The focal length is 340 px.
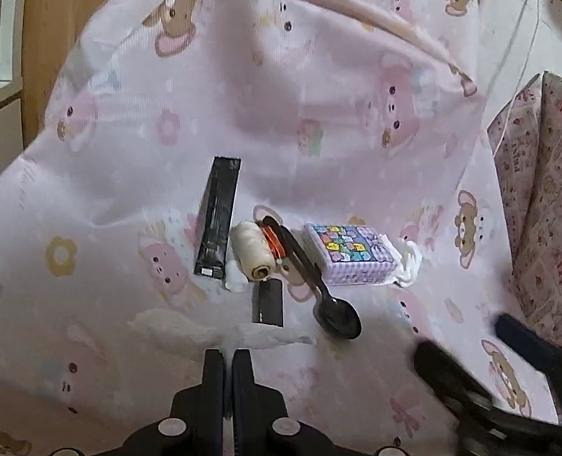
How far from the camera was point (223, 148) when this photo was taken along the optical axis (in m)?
0.27

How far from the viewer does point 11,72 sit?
1.268ft

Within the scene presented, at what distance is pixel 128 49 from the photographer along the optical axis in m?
0.20

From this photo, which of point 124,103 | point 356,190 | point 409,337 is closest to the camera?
point 124,103

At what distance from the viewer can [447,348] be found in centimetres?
26.8

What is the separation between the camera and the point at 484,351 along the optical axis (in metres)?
0.28

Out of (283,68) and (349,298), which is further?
(349,298)

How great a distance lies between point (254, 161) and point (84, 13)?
541 millimetres

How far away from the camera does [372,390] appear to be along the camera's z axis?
8.18 inches

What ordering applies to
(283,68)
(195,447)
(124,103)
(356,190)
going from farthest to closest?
(356,190) > (283,68) > (124,103) > (195,447)

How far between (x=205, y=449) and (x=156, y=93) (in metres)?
0.23

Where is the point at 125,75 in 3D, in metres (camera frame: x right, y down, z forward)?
(-0.102, -0.110, 0.206)

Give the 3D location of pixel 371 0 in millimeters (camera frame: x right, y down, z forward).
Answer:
(139, -320, 394)

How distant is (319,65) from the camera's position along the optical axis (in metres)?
0.25

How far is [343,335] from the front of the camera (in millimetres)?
233

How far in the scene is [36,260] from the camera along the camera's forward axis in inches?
7.47

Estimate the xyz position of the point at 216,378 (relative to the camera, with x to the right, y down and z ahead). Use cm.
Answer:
(-1.9, 4.6, 9.5)

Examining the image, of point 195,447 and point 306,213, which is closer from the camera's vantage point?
point 195,447

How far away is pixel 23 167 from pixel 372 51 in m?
0.29

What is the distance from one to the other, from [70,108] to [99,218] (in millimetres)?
89

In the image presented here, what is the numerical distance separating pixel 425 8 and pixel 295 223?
387mm

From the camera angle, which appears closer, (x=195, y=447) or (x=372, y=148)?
(x=195, y=447)

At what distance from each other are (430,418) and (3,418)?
30.8 centimetres
